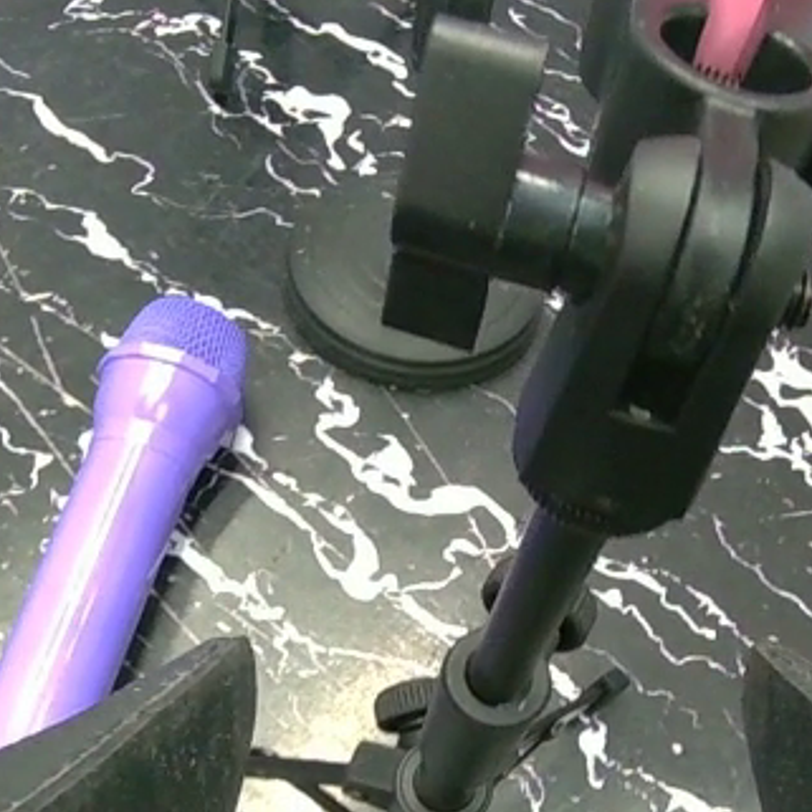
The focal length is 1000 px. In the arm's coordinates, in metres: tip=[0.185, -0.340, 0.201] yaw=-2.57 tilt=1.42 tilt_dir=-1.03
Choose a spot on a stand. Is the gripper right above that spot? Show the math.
Stand: pixel (676, 261)
Where the gripper would land: (497, 668)
Error right in the picture ≈ -0.001 m
Error up in the picture ≈ 0.000 m
Picture right, in the arm's axes = (cos(yaw), sin(yaw)) = (cos(-2.57), sin(-2.57)) = (-0.841, -0.541)
Picture up, in the arm's axes = (-sin(yaw), cos(yaw)) = (0.541, -0.841)
Move = error right × picture right + error up × picture up = -0.001 × (-0.841, -0.541) + 0.000 × (0.541, -0.841) = (0.001, 0.001) m
Target = tip + move = (0.185, -0.340) + (0.001, 0.001) = (0.186, -0.339) m
Distance to move = √(0.001² + 0.001²) = 0.001 m
Lined up (within 0.02 m)? 0.001 < 0.02, so yes
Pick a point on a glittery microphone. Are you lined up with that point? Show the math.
Glittery microphone: pixel (170, 375)
Where the gripper would land: (497, 668)
Error right in the picture ≈ -0.086 m
Error up in the picture ≈ 0.155 m
Picture right, in the arm's axes = (cos(yaw), sin(yaw)) = (cos(-2.57), sin(-2.57)) = (-0.841, -0.541)
Picture up, in the arm's axes = (-sin(yaw), cos(yaw)) = (0.541, -0.841)
Move = error right × picture right + error up × picture up = -0.086 × (-0.841, -0.541) + 0.155 × (0.541, -0.841) = (0.156, -0.084) m
Target = tip + move = (0.185, -0.340) + (0.156, -0.084) = (0.341, -0.424) m
Distance to move = √(0.156² + (-0.084)²) = 0.177 m
Lined up (within 0.02 m)? 0.177 ≥ 0.02, so no
